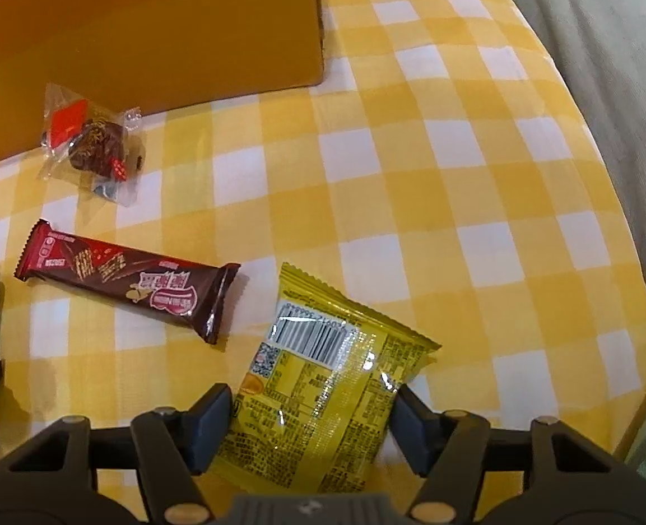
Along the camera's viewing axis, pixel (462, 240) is 188 millimetres out.
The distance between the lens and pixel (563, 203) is 193 millimetres.
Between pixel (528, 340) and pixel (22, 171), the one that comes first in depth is pixel (528, 340).
